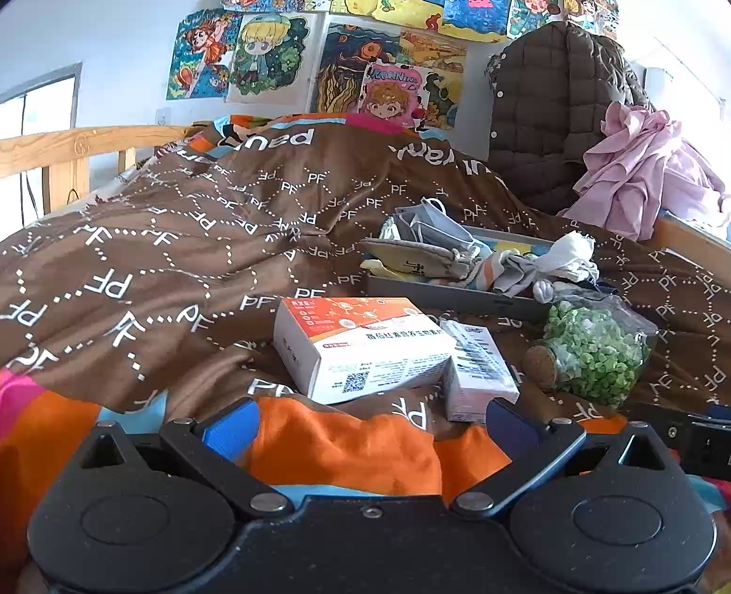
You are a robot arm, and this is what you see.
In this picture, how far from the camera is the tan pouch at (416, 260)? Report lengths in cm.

roughly 44.6 centimetres

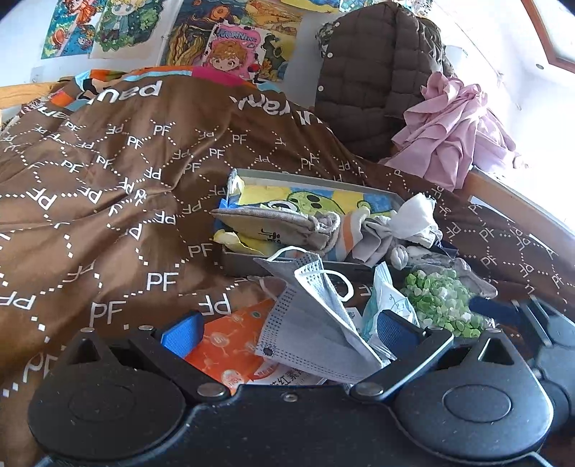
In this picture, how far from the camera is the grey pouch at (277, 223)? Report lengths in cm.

roughly 31.7 centimetres

